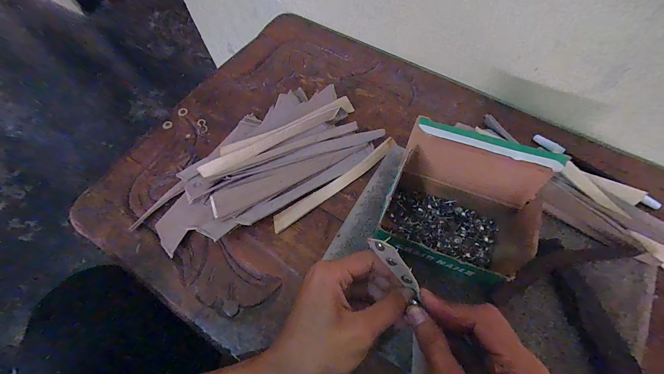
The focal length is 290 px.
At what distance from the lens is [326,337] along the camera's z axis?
0.199m

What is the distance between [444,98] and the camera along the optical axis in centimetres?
41.5

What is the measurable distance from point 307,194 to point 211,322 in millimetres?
169

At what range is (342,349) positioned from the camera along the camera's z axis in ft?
0.653

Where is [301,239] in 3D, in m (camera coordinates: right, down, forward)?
(-0.035, 0.060, 0.331)

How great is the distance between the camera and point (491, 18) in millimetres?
345

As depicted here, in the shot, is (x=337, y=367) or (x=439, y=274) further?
(x=439, y=274)

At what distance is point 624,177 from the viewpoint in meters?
0.361

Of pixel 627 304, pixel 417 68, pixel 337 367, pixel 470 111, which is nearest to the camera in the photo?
pixel 337 367

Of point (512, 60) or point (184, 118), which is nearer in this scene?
point (512, 60)

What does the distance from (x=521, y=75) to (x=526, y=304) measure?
0.280 m

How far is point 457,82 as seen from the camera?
42.7cm

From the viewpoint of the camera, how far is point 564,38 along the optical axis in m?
0.324

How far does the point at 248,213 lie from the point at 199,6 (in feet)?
2.178

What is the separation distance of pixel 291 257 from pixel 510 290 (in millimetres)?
225

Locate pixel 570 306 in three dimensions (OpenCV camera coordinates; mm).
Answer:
(228, 115, 277)

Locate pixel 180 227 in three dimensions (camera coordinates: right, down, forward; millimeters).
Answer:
(-174, 47, 330)

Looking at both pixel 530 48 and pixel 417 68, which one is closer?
pixel 530 48

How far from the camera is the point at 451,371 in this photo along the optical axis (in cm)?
19.0

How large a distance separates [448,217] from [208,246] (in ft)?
0.875

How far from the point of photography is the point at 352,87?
0.433 meters

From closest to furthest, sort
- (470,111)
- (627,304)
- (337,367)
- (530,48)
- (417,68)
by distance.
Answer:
(337,367) → (627,304) → (530,48) → (470,111) → (417,68)

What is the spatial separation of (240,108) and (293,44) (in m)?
0.149
